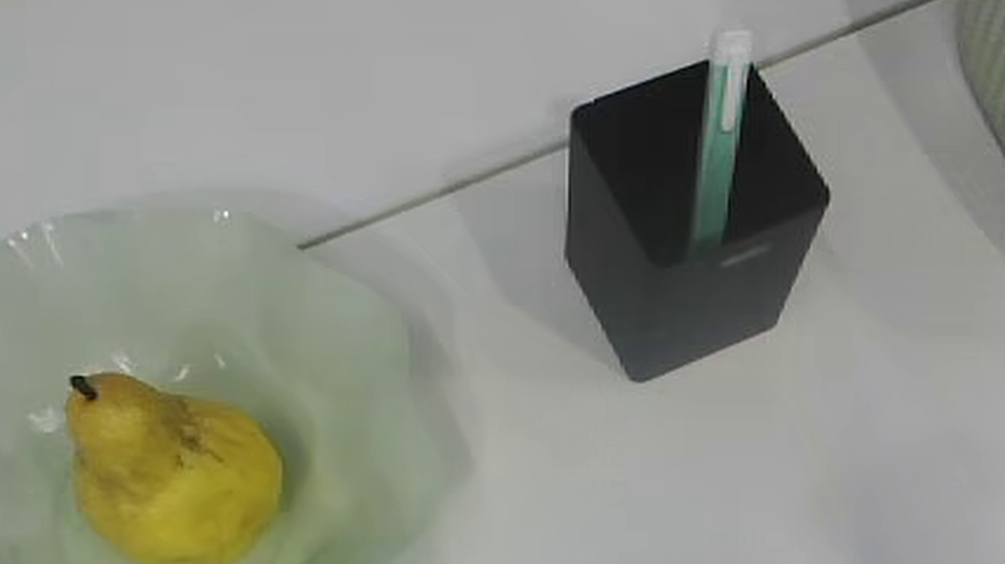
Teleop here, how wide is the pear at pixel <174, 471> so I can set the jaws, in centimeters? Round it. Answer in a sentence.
Measured across, the pear at pixel <174, 471> comes to 7 cm.
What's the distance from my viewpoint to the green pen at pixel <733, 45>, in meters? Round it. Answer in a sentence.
Looking through the camera, the green pen at pixel <733, 45> is about 0.43 m away.
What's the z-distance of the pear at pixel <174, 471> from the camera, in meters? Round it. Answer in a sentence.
The range from the camera to the pear at pixel <174, 471> is 0.40 m.
